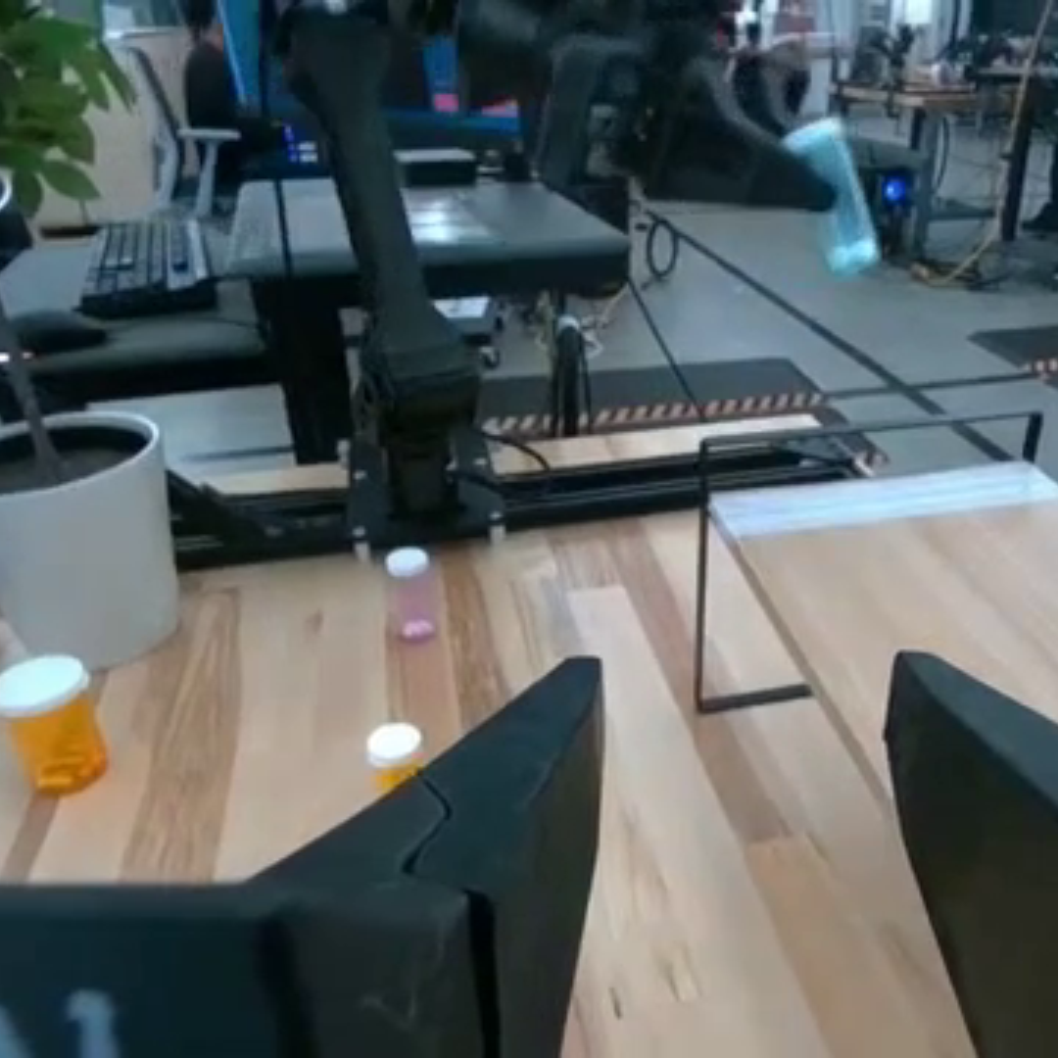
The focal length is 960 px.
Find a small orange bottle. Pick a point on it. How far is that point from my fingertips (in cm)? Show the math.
Where the fingertips would meet: at (751, 698), depth ≈ 10.9 cm
Small orange bottle: at (42, 700), depth ≈ 49.8 cm
Ahead = object depth − fingertip depth = 49.8 − 10.9 = 38.9 cm
Right of the fingertips ≈ -33.5 cm
Down from the fingertips ≈ 6.9 cm
Distance = √(ahead² + right² + down²) = √(38.9² + (-33.5)² + 6.9²) = 51.8 cm
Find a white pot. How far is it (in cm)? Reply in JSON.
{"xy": [69, 548], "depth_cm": 57.4}
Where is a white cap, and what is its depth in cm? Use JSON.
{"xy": [395, 739], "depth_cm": 47.6}
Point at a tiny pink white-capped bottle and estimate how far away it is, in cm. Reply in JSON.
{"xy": [407, 562], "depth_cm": 63.6}
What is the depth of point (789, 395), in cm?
344.9
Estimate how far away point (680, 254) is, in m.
5.251
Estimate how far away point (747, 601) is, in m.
0.707
